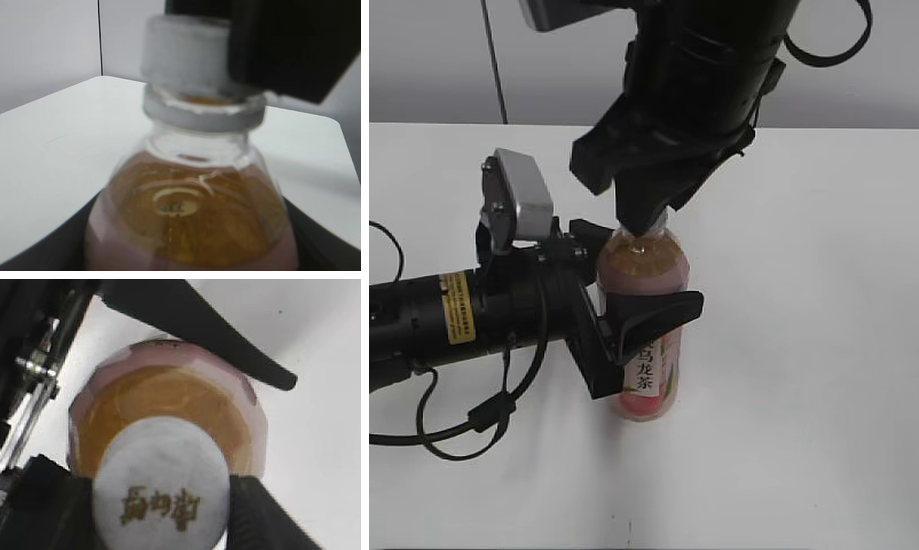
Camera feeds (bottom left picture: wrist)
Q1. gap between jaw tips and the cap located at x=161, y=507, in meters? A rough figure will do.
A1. About 0.01 meters.

